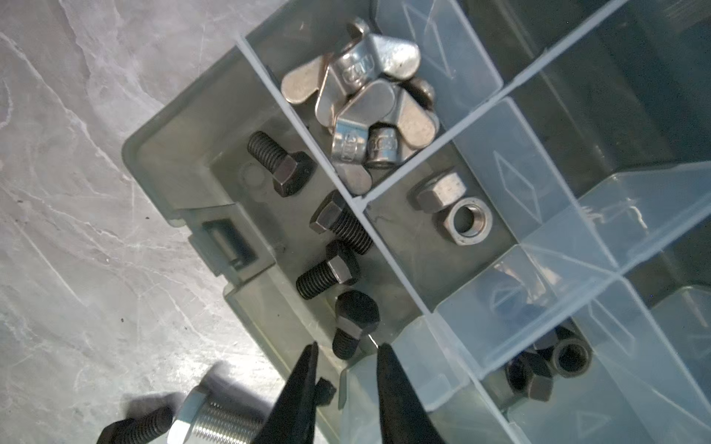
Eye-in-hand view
1. If the hand keeps moving straight where it points, how far until the fingertips are level with the grey organizer box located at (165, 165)? Answer in centimeters. Round it. Say it as you would aloud.
five centimetres
2. Determine the left-right offset of the grey organizer box from the fingertips. Answer in centimeters. Round it. Say it as you would aloud.
left eight centimetres
3. what depth is the black hex-head bolt at
Answer in centimeters. Round it. Say it as you would aloud.
twelve centimetres
4. From the camera's perspective on the wrist, up or down to point at the grey organizer box?
up
